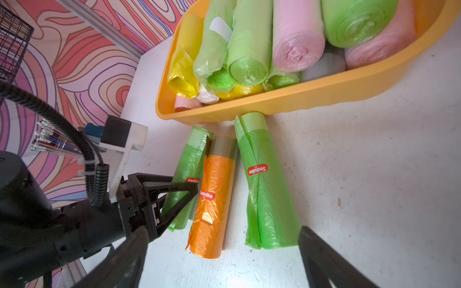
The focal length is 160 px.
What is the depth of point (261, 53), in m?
0.17
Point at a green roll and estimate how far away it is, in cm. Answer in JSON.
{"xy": [354, 19], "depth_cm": 12.9}
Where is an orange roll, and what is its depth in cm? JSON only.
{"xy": [205, 241], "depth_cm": 20.6}
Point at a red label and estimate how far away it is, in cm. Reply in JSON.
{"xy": [260, 168], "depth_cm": 18.4}
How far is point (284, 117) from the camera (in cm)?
22.8
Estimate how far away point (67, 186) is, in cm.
55.2
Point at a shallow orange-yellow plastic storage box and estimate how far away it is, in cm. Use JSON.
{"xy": [357, 84], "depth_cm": 13.4}
